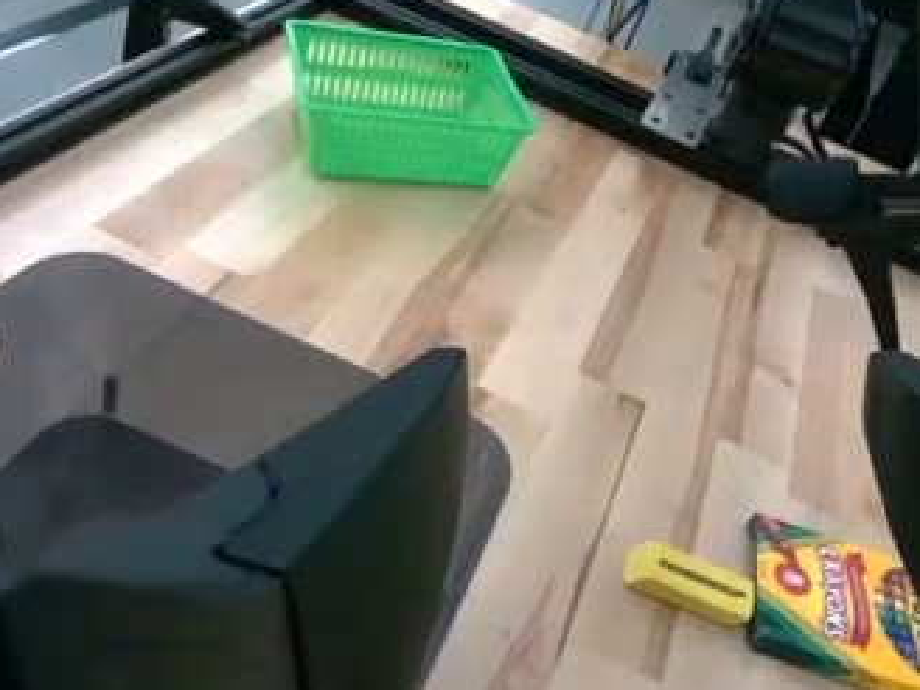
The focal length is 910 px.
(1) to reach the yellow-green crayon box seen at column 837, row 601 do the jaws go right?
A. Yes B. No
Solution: A. Yes
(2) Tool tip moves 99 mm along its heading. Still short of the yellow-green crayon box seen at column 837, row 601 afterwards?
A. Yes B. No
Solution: A. Yes
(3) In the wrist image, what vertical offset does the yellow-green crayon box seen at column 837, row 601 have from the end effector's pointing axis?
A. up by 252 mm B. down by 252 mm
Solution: B. down by 252 mm
